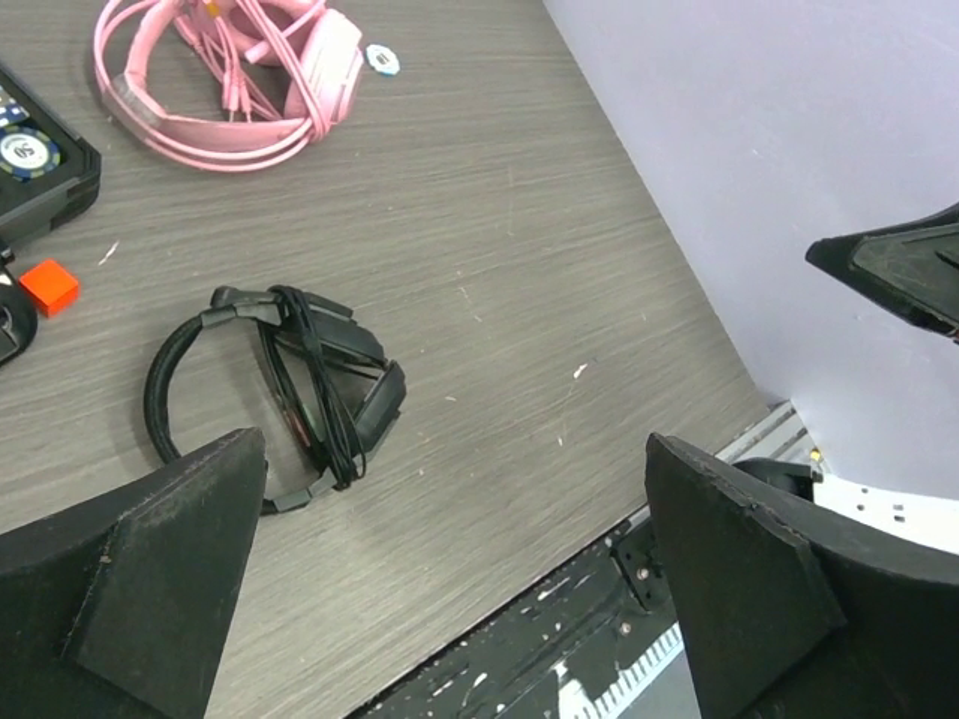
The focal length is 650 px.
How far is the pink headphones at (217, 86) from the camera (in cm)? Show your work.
True size: about 20.0 cm
Edges: (99, 86), (355, 86)
Size in the image = 355 - 99 = 256 px
Distance from the camera = focal length * true size / size in the image = 650 * 20.0 / 256 = 50.8 cm
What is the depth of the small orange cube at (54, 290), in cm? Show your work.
True size: about 3.1 cm
Edges: (38, 266), (65, 307)
Size in the image = sqrt((65 - 38)^2 + (307 - 266)^2) = 49 px
Distance from the camera = focal length * true size / size in the image = 650 * 3.1 / 49 = 41.1 cm
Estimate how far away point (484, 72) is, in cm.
79.5
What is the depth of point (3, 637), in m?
0.064
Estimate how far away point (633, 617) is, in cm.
59.7
